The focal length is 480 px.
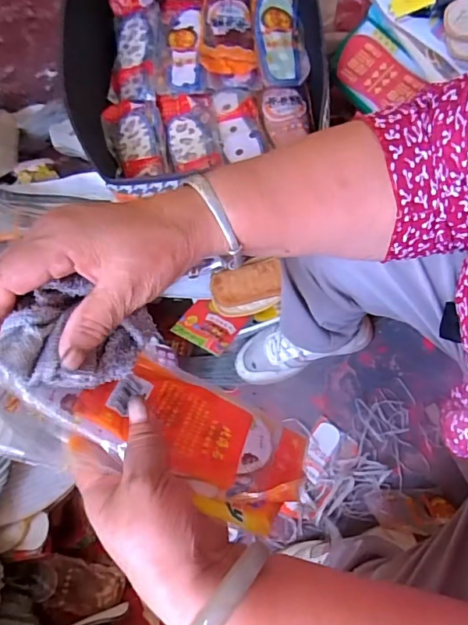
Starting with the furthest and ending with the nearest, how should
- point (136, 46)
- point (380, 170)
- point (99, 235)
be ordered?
point (136, 46) → point (380, 170) → point (99, 235)

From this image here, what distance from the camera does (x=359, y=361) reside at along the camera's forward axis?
82.3 centimetres

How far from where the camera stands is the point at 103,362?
29.8cm

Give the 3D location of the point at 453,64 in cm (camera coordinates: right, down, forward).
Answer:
(26.8, -29.5, 55.8)

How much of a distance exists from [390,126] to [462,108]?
0.054 m

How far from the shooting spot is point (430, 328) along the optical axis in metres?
0.438

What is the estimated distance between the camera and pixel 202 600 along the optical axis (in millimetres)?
249

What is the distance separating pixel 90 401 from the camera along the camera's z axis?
0.999ft

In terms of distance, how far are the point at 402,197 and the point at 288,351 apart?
48.8cm

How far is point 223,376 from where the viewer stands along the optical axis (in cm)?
85.6

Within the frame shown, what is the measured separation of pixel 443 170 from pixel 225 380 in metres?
0.602

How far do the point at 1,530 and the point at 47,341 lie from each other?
1.886 ft

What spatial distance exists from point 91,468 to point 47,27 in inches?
39.65

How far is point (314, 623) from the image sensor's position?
24.4 centimetres

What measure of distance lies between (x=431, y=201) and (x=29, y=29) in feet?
3.203

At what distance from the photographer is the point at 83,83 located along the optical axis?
28.43 inches

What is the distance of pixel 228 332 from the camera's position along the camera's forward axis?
765 millimetres

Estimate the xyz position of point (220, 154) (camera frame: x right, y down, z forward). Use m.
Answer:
(-0.011, -0.222, 0.705)

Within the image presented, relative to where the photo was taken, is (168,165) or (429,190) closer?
(429,190)

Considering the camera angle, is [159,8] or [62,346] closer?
[62,346]

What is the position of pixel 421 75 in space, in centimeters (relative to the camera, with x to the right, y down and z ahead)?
(25.5, -31.2, 62.4)

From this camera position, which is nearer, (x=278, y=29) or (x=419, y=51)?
(x=419, y=51)

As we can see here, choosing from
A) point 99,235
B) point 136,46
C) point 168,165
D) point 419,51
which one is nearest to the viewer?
point 99,235
